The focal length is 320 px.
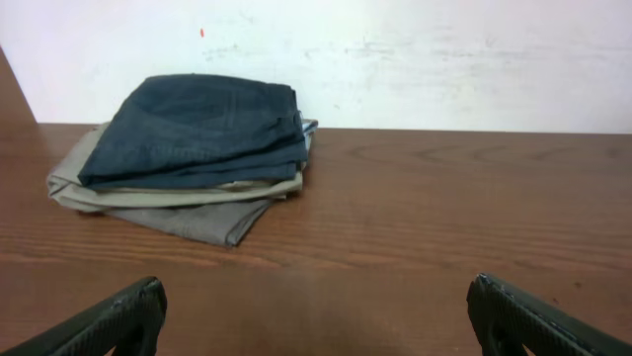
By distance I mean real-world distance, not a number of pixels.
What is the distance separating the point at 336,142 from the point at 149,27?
0.360 meters

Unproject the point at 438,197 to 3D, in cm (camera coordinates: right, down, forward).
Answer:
(16.1, 2.5, 42.7)

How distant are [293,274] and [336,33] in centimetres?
39.4

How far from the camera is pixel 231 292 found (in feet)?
0.959

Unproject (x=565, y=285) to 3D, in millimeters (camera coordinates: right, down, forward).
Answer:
(238, 103, 306)

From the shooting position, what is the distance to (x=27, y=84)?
0.572 m

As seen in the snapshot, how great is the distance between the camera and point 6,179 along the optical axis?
0.444 metres

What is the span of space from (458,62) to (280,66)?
11.97 inches

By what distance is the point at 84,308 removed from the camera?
0.274 meters

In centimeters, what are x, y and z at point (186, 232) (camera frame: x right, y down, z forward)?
(-14.1, 5.8, 34.1)

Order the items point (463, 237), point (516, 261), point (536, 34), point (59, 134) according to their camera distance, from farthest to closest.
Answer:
point (59, 134) > point (536, 34) > point (463, 237) > point (516, 261)

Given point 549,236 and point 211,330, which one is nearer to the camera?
point 211,330

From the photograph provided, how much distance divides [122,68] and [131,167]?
0.314m

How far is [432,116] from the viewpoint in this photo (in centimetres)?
59.6

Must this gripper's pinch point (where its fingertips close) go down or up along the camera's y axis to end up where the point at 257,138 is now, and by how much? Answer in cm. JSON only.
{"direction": "up", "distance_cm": 8.3}

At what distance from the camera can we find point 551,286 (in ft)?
0.999

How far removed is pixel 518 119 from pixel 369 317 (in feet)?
1.701

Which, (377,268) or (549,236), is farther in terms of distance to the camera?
(549,236)

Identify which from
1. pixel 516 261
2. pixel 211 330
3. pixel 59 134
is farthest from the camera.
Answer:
pixel 59 134

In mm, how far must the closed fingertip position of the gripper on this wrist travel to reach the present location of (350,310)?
203

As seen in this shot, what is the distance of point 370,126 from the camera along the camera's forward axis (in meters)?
0.607

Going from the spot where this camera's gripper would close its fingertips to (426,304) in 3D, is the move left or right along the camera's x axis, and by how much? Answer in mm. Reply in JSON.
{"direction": "right", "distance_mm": 97}

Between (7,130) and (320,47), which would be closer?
(320,47)

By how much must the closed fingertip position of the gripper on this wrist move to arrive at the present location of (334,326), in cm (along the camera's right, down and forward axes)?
(1.4, 8.9, 17.0)

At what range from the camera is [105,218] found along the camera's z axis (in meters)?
0.377

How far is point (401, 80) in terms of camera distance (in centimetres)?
56.1

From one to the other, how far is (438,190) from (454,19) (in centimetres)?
28.4
